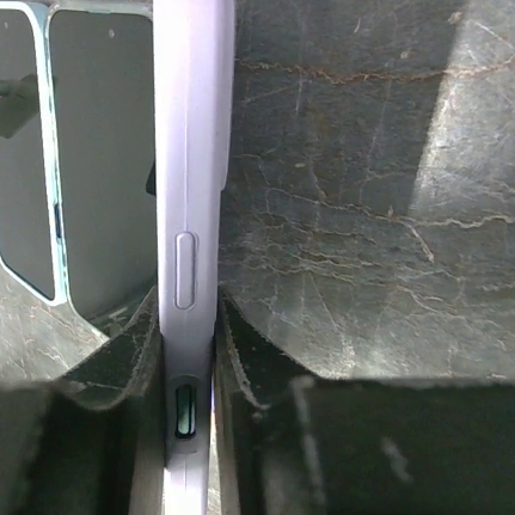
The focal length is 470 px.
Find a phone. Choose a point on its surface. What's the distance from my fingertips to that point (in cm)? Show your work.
Where the fingertips would meet: at (192, 294), depth ≈ 14.9 cm
Phone: at (5, 30), depth ≈ 21.1 cm
Forward = object depth − fingertip depth = 21.1 − 14.9 = 6.2 cm
Right of the fingertips ≈ -8.6 cm
Down from the fingertips ≈ -11.1 cm
Straight-line distance = √(forward² + right² + down²) = √(6.2² + (-8.6)² + (-11.1)²) = 15.3 cm
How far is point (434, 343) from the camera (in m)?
0.125
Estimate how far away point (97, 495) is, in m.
0.050
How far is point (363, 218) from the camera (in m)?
0.130
